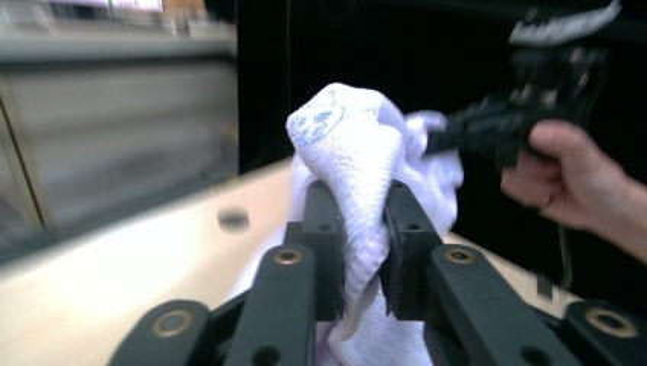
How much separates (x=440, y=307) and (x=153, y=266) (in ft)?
1.32

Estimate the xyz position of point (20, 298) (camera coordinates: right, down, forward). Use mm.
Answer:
(-306, 116, 333)

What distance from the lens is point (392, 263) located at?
0.266 ft

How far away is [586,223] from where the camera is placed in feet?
1.01

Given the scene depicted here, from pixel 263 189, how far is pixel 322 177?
466mm

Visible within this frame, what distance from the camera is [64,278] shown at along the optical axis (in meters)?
0.36

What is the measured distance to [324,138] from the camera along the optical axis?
117mm

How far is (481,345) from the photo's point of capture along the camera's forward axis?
0.05m

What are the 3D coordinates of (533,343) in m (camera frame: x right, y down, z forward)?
(0.031, 0.024, 0.048)

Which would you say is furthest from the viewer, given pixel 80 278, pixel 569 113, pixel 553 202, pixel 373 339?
pixel 80 278

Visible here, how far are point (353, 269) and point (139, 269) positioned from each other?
0.38 metres

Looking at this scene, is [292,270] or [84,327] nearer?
[292,270]

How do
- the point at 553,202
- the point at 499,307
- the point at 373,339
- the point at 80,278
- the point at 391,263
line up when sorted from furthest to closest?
the point at 80,278 → the point at 553,202 → the point at 373,339 → the point at 391,263 → the point at 499,307

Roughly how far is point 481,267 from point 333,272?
3.3 cm

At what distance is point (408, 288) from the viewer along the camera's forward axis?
80 mm

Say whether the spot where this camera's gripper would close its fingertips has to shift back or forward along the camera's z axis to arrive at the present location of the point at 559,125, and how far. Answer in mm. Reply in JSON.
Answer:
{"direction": "forward", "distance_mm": 143}

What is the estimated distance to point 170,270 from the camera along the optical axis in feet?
1.29

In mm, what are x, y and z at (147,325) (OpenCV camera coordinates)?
(-29, 24, 55)

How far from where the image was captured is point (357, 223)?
3.51 inches

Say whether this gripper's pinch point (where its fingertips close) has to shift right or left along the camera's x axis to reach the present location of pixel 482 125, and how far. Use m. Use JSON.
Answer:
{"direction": "right", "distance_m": 0.123}

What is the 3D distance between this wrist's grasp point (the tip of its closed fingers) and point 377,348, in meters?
0.06

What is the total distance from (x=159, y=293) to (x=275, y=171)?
31.2 cm

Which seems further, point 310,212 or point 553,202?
point 553,202

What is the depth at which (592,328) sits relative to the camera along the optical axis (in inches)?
2.07

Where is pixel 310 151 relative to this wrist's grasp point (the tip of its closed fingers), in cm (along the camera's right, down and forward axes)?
(-1.4, -1.9, 0.3)

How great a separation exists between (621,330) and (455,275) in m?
0.03

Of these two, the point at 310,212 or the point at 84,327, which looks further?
the point at 84,327
